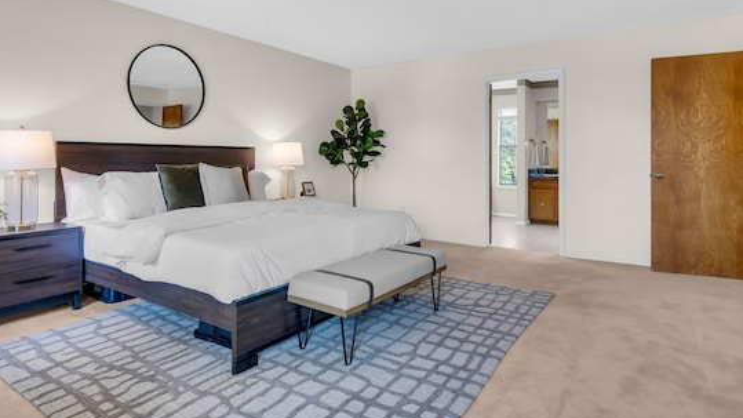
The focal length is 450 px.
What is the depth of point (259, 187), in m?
4.734
